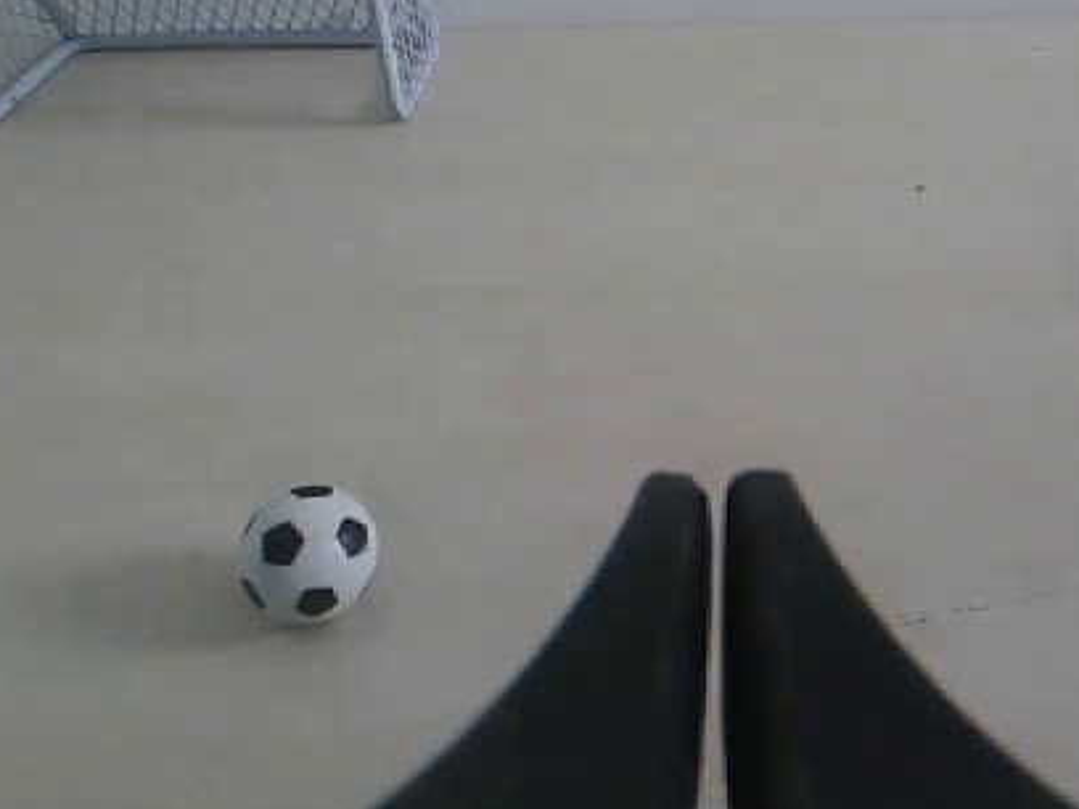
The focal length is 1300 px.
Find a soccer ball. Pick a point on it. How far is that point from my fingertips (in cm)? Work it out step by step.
Where the fingertips would meet: at (725, 560), depth ≈ 12.0 cm
Soccer ball: at (308, 545), depth ≈ 33.8 cm
Forward = object depth - fingertip depth = 33.8 - 12.0 = 21.8 cm
Right of the fingertips ≈ -10.9 cm
Down from the fingertips ≈ 5.4 cm
Straight-line distance = √(forward² + right² + down²) = √(21.8² + (-10.9)² + 5.4²) = 25.0 cm
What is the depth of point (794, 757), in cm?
7.2
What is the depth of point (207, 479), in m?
0.406
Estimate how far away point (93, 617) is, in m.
0.360
